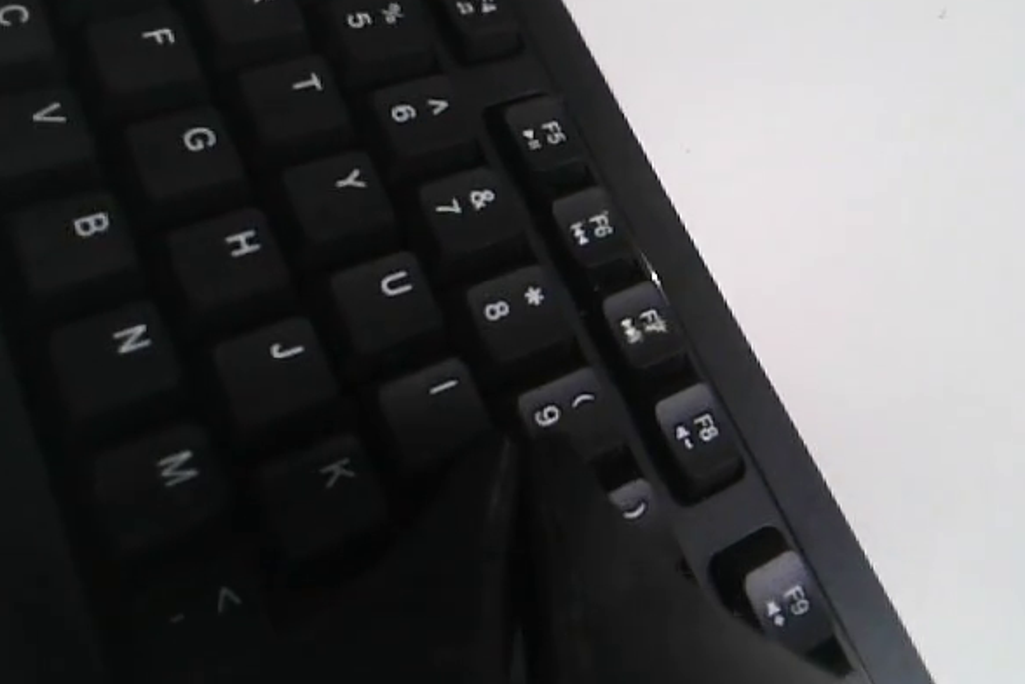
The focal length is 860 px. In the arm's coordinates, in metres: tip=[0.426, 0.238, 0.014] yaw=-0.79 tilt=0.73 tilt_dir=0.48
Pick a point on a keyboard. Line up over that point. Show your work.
Keyboard: pixel (314, 215)
Spot straight below the gripper: (508, 546)
Error right in the picture ≈ -0.032 m
Error up in the picture ≈ 0.049 m
Picture right, in the arm's axes = (cos(yaw), sin(yaw)) = (cos(-0.79), sin(-0.79)) = (0.704, -0.710)
Picture up, in the arm's axes = (-sin(yaw), cos(yaw)) = (0.710, 0.704)
Move = error right · picture right + error up · picture up = -0.032 · (0.704, -0.710) + 0.049 · (0.710, 0.704) = (0.012, 0.057) m
New position = tip + move = (0.426, 0.238) + (0.012, 0.057) = (0.438, 0.295) m
Length of the move = √(0.012² + 0.057²) = 0.058 m
Lined up already (within 0.02 m)? 0.058 ≥ 0.02, so no
